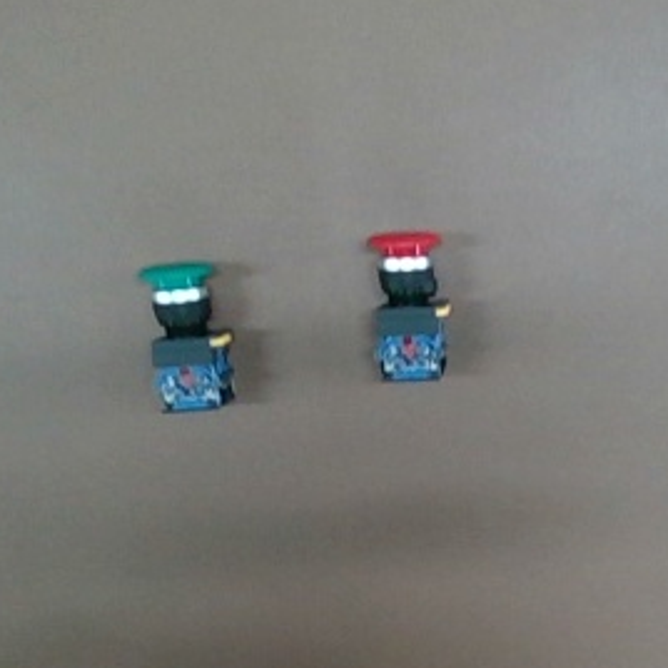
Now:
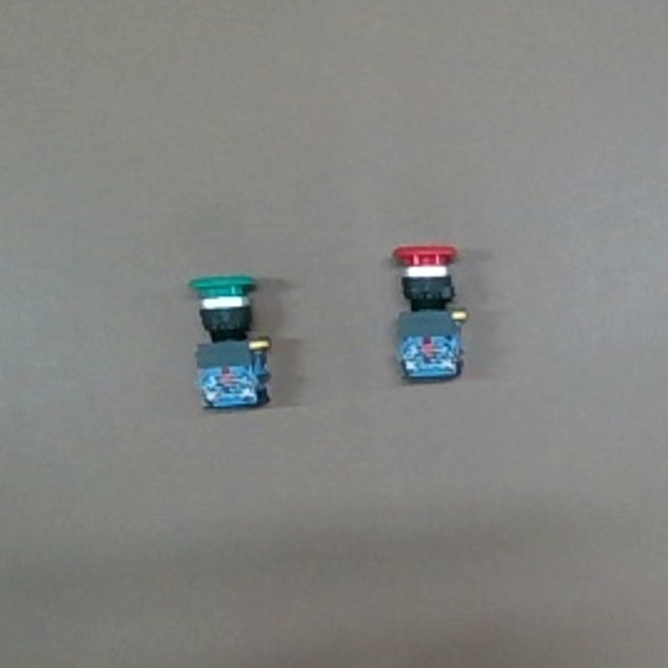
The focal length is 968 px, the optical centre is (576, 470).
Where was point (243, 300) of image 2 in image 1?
[200, 291]
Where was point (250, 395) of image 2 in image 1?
[213, 397]
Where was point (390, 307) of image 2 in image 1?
[366, 296]
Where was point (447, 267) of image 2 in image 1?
[428, 257]
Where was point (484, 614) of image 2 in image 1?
[471, 619]
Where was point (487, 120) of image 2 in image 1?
[472, 87]
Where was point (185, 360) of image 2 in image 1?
[139, 356]
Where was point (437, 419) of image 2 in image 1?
[419, 419]
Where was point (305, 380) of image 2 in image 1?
[273, 375]
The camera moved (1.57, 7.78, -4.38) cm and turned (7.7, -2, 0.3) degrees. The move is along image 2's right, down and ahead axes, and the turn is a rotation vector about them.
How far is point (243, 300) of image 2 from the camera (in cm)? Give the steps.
Match in image 1: (200, 291)
Lens distortion: small
With the camera's turn undone = (200, 291) rotated by (-7.7, 2, -0.3) degrees = (243, 426)
Disparity in y = 426 - 300 = 126 px
Pixels from centre = 426 - 470 = -44 px
Depth = (focal length * move down - pixels from centre * move ahead) / disparity = (968 * 7.78 - (-44) * (-4.38)) / 126 = (7531.04 - 192.72) / 126 = 7338.32 / 126 = 58.2 cm
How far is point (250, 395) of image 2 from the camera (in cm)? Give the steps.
Match in image 1: (213, 397)
Lens distortion: small
With the camera's turn undone = (213, 397) rotated by (-7.7, 2, -0.3) degrees = (251, 529)
Disparity in y = 529 - 395 = 134 px
Pixels from centre = 529 - 470 = 59 px
Depth = (focal length * move down - pixels from centre * move ahead) / disparity = (968 * 7.78 - 59 * (-4.38)) / 134 = (7531.04 - (-258.42)) / 134 = 7789.46 / 134 = 58.1 cm
